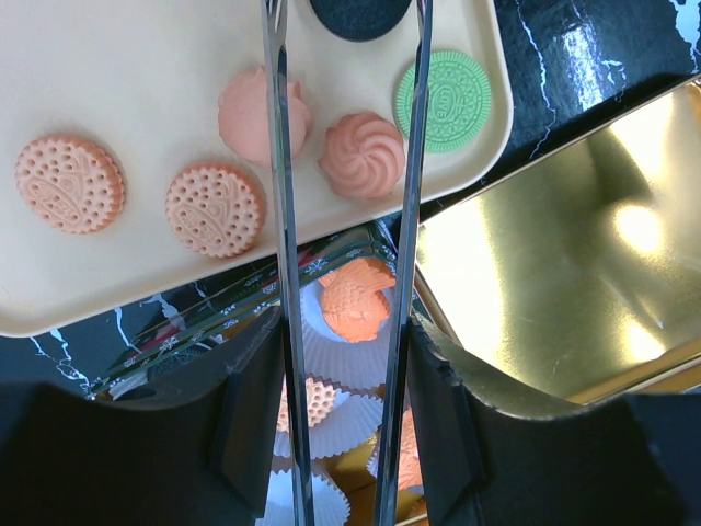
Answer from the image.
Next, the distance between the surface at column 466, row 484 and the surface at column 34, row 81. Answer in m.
~0.242 m
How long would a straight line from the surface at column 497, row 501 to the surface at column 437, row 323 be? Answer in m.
~0.185 m
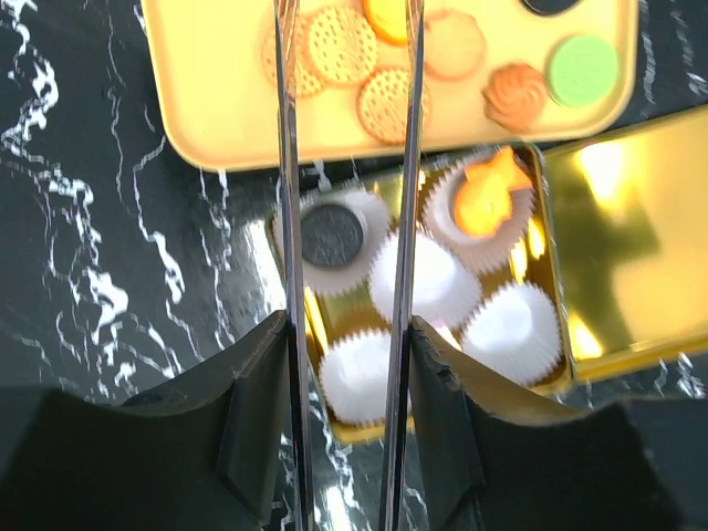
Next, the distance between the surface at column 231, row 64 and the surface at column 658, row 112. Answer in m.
~0.293 m
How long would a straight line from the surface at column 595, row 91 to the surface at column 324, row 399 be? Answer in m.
~0.279 m
